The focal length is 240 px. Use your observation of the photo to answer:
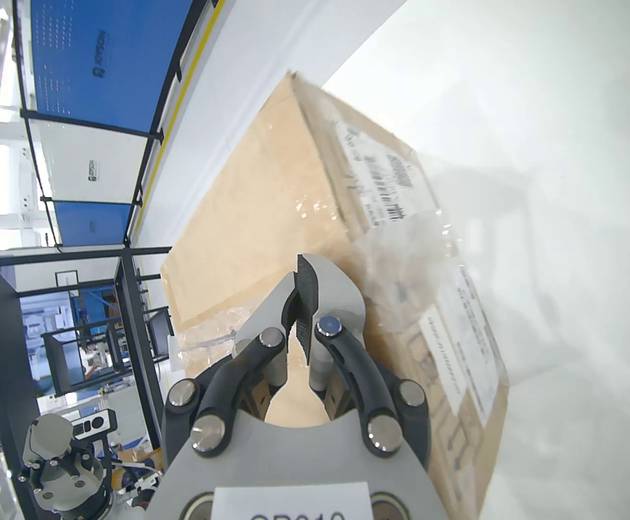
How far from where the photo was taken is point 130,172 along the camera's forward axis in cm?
257.1

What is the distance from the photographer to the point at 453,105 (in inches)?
8.00

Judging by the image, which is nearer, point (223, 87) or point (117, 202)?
point (223, 87)

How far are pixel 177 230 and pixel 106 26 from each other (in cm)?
160.3

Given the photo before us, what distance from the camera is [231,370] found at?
73 millimetres

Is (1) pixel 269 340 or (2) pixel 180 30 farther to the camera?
(2) pixel 180 30

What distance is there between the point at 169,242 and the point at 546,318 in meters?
2.888

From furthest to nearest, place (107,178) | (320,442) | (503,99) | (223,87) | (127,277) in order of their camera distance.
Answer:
(107,178), (223,87), (127,277), (503,99), (320,442)

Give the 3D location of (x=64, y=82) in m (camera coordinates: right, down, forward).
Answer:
(-1.767, -1.337, 1.584)

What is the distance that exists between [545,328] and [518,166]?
5.13 inches

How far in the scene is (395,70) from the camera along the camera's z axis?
0.771 ft

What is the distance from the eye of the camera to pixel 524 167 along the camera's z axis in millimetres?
174

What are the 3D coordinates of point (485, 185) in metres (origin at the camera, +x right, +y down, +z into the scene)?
(0.155, -0.065, 0.195)

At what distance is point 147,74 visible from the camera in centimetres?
180.8

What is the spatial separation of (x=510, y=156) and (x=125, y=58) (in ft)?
8.345

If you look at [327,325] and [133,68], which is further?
[133,68]

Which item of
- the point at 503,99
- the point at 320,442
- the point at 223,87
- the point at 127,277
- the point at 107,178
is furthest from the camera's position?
the point at 107,178

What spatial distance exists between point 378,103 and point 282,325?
27.2 cm

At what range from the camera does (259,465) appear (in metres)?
0.061

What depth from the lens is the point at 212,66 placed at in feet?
5.455

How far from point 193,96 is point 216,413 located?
247.2cm

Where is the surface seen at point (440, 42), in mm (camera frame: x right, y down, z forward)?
(127, -205, 201)

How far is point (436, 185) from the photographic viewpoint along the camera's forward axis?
0.223 metres
